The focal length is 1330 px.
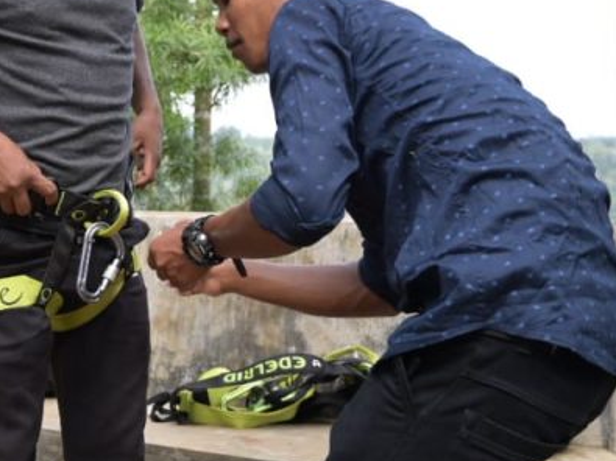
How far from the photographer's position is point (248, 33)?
2.46m

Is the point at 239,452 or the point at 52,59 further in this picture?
the point at 239,452

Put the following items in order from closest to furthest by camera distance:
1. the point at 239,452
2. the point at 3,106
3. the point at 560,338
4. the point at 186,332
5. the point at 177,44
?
the point at 560,338 < the point at 3,106 < the point at 239,452 < the point at 186,332 < the point at 177,44

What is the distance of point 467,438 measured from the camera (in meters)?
2.16

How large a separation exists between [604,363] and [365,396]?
384 mm

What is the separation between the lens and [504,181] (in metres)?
2.23

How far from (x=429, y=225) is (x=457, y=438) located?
350 mm

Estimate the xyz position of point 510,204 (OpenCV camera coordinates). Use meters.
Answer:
(0.32, -0.04, 2.21)

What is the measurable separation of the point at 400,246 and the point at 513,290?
27cm

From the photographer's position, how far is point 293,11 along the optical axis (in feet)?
7.66

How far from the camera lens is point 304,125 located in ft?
7.25

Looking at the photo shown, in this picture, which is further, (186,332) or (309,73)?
(186,332)

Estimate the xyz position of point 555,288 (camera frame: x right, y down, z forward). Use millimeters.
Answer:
(388, 92, 2174)

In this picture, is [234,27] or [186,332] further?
[186,332]

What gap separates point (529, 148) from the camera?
2.27 meters

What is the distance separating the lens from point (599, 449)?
10.8 feet

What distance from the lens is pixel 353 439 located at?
2215 millimetres

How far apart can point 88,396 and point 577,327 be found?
1027 mm

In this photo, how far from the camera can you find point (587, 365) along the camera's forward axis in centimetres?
222

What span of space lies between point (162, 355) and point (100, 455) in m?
1.27

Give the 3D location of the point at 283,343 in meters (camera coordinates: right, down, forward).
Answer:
(-0.07, 0.32, 3.79)

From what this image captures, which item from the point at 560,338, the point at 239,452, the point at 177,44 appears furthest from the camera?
the point at 177,44

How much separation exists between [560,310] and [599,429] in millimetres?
1224
